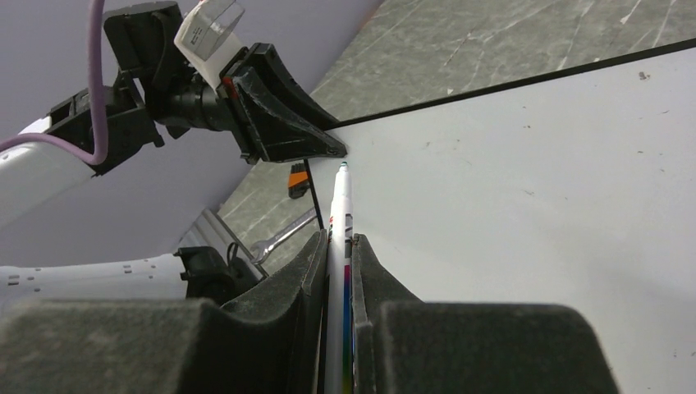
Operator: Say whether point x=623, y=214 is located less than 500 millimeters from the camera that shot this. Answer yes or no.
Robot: yes
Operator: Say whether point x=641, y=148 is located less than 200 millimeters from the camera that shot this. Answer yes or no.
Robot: no
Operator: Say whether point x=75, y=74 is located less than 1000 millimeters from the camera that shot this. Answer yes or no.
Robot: yes
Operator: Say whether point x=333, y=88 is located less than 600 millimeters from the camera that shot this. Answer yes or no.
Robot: no
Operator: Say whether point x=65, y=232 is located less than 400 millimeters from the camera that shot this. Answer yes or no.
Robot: no
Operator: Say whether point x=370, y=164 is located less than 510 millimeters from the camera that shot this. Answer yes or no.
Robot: yes
